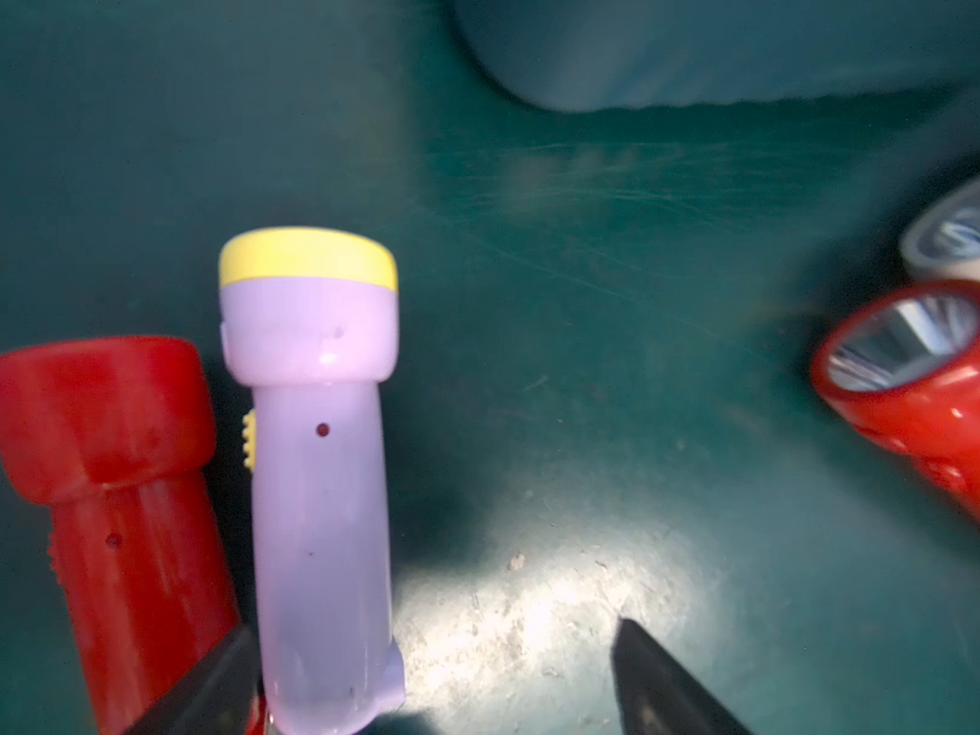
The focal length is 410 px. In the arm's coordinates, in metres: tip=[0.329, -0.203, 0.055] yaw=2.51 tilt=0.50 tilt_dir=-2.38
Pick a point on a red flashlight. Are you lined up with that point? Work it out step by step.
Red flashlight: pixel (101, 417)
Spot straight below the gripper: (421, 545)
Error right in the image: about -0.076 m
Error up in the image: about 0.043 m
Image right, in the arm's axes = (cos(yaw), sin(yaw)) = (cos(2.51), sin(2.51)) = (-0.807, 0.590)
Image up, in the arm's axes = (-sin(yaw), cos(yaw)) = (-0.590, -0.807)
Move = error right * image right + error up * image up = -0.076 * (-0.807, 0.590) + 0.043 * (-0.590, -0.807) = (0.036, -0.080) m
Target = tip + move = (0.329, -0.203) + (0.036, -0.080) = (0.365, -0.283) m
Distance to move = sqrt(0.036^2 + (-0.080)^2) = 0.088 m
Lined up (within 0.02 m)? 0.088 >= 0.02, so no
